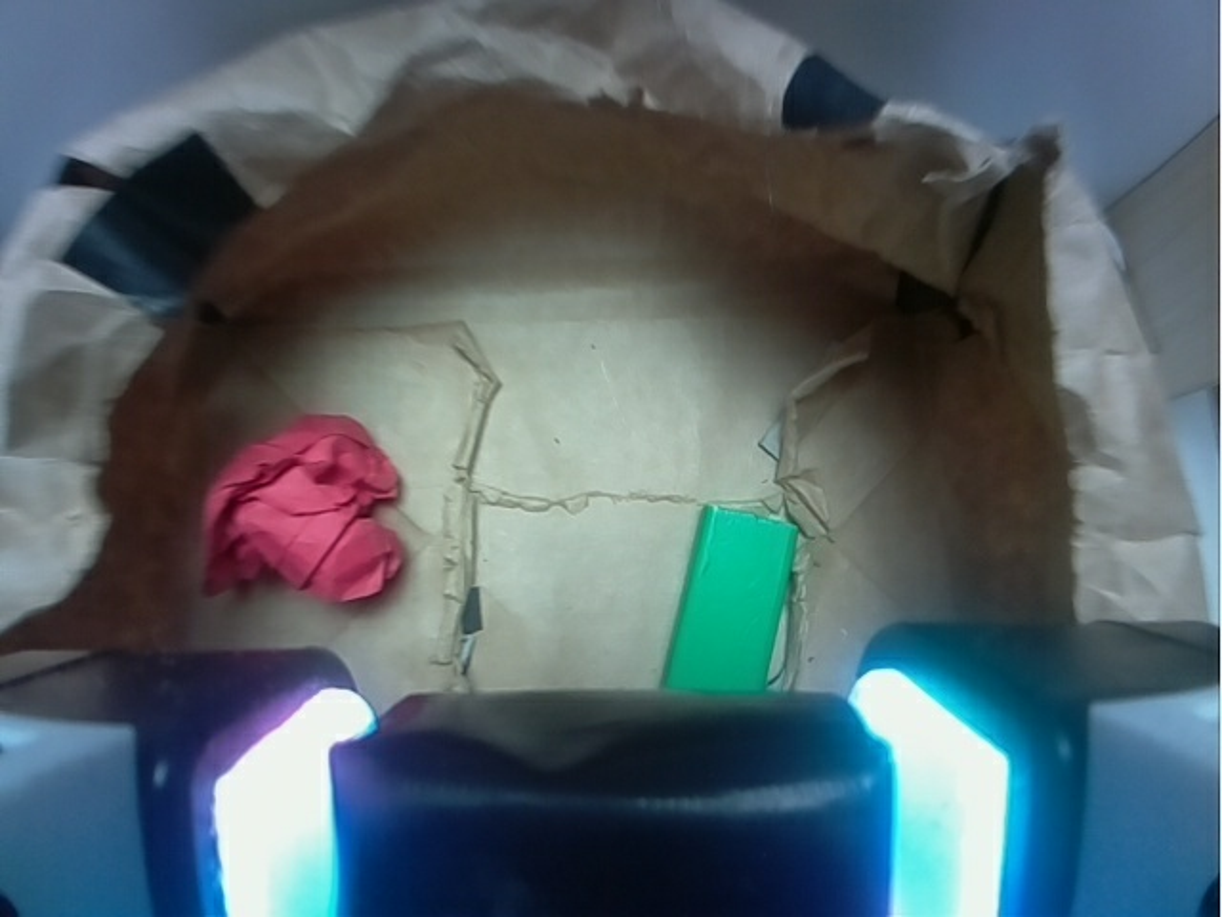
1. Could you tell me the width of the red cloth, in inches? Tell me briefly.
Somewhere near 2.0 inches.
